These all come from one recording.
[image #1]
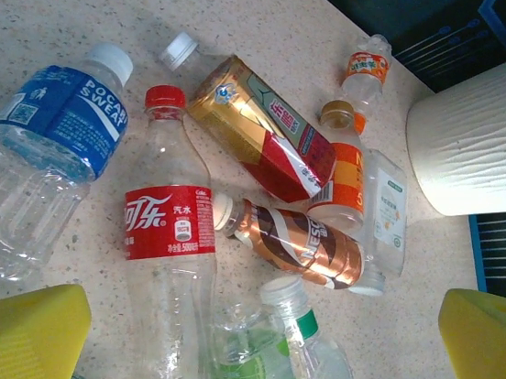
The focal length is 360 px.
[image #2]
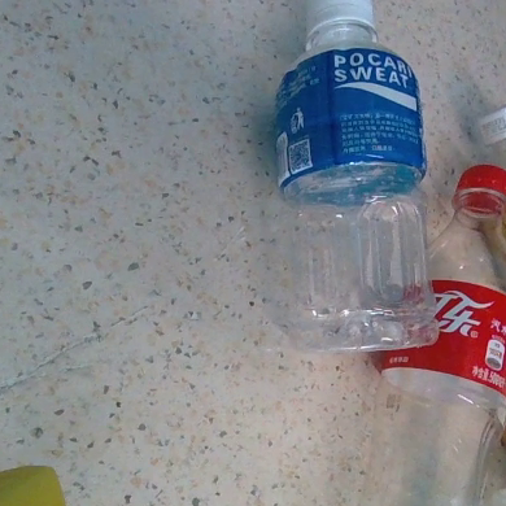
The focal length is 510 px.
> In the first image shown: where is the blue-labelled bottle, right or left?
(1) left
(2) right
1
